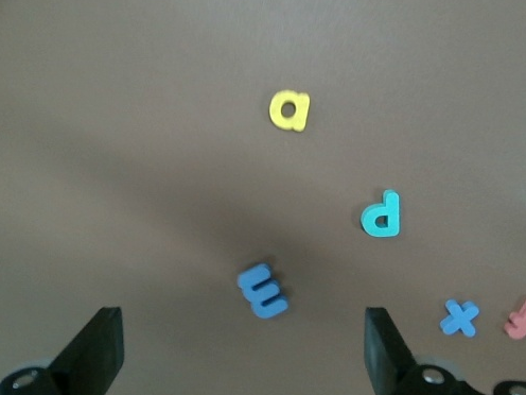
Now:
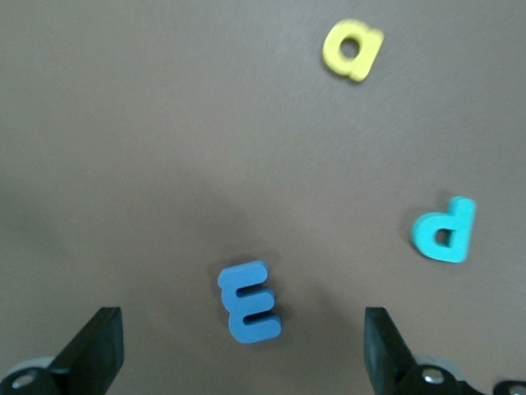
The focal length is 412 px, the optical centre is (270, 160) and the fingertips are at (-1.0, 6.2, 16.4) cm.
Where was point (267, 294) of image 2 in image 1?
[273, 285]
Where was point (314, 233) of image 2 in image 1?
[295, 236]
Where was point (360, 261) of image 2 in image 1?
[329, 248]
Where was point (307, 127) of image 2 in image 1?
[271, 169]
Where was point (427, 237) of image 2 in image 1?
[371, 223]
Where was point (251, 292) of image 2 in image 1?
[262, 286]
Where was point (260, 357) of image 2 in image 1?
[277, 323]
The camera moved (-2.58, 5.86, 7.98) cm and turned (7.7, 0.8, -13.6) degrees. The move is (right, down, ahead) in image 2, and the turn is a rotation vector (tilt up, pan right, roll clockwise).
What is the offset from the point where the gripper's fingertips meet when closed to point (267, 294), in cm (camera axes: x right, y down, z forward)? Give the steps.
Match in image 1: (273, 285)
Lens distortion: small
Without the rotation = (273, 285) rotated by (-7.7, -0.8, 13.6) degrees = (229, 344)
Shift in y = 344 - 294 = 50 px
Pixels from centre = 344 - 160 = 184 px
Depth = (focal length * move down - pixels from centre * move ahead) / shift = (412 * 5.86 - 184 * 7.98) / 50 = (2414.32 - 1468.32) / 50 = 946 / 50 = 18.9 cm
Right of the camera = (x - centre x) * depth / focal length = (267 - 270) * 18.9 / 412 = -0.1 cm
Down from the camera = (y - centre y) * depth / focal length = (294 - 160) * 18.9 / 412 = 6.1 cm
Offset = (right, down, depth) - fingertips = (-0.1, 6.1, 18.9) - (-1.0, 6.2, 16.4) = (0.9, -0.1, 2.5) cm
Is that point where the fingertips would close? no
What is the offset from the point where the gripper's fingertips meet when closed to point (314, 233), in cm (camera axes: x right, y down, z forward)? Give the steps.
Match in image 1: (295, 236)
Lens distortion: small
Without the rotation = (295, 236) rotated by (-7.7, -0.8, 13.6) degrees = (264, 298)
Shift in y = 298 - 233 = 65 px
Pixels from centre = 298 - 160 = 138 px
Depth = (focal length * move down - pixels from centre * move ahead) / shift = (412 * 5.86 - 138 * 7.98) / 65 = (2414.32 - 1101.24) / 65 = 1313.08 / 65 = 20.2 cm
Right of the camera = (x - centre x) * depth / focal length = (314 - 270) * 20.2 / 412 = 2.2 cm
Down from the camera = (y - centre y) * depth / focal length = (233 - 160) * 20.2 / 412 = 3.6 cm
Offset = (right, down, depth) - fingertips = (2.2, 3.6, 20.2) - (-1.0, 6.2, 16.4) = (3.2, -2.6, 3.8) cm
Is that point where the fingertips would close? no
